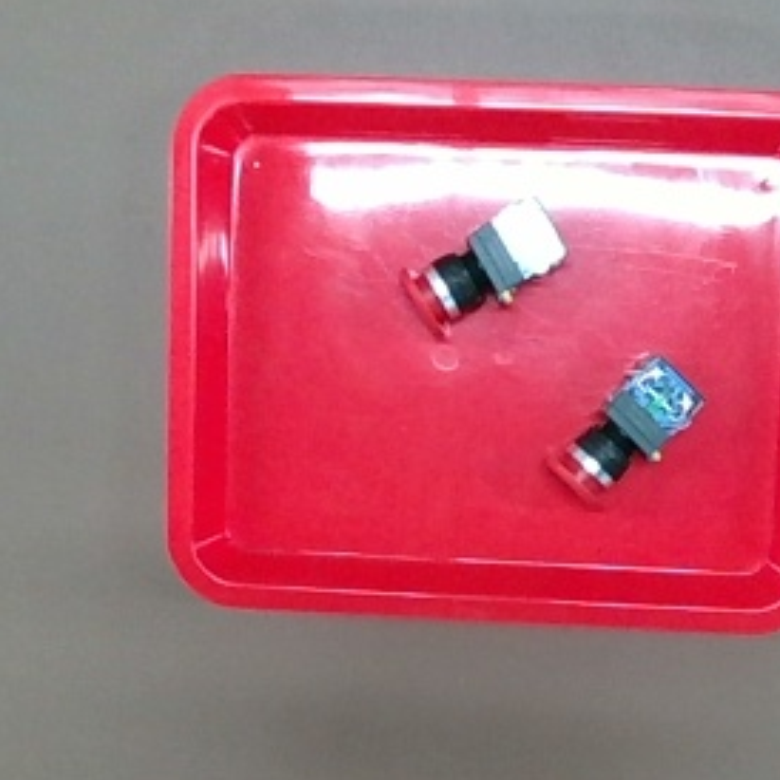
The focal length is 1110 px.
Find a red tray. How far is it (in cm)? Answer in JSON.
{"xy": [314, 479], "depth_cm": 57.8}
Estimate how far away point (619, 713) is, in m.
0.59
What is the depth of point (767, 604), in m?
0.55
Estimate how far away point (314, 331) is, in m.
0.57
